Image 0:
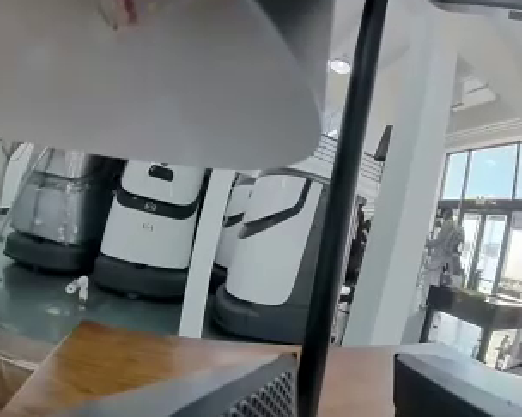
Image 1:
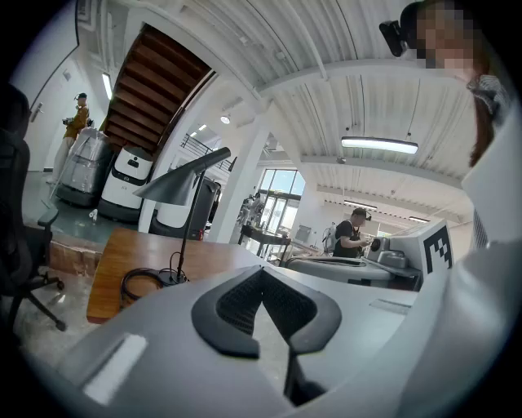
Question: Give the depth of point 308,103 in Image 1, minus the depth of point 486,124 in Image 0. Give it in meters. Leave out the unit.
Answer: -3.08

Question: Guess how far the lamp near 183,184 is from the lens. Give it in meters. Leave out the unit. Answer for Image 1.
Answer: 0.31

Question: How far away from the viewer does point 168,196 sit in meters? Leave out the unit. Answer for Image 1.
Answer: 0.27

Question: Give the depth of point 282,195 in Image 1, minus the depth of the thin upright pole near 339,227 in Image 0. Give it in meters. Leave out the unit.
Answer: 6.70

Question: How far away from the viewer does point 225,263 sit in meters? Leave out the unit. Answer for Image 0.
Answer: 2.22

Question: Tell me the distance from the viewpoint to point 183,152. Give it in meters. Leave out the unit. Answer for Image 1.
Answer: 5.59

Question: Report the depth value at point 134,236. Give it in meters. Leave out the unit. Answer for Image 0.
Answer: 1.72

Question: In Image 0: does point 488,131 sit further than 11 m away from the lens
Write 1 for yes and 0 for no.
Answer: 0

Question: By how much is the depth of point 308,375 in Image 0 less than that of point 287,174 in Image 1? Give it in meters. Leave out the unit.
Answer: 6.83

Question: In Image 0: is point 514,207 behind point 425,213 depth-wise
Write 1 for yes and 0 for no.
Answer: 1

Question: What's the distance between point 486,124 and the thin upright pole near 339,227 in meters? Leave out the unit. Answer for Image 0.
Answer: 7.23

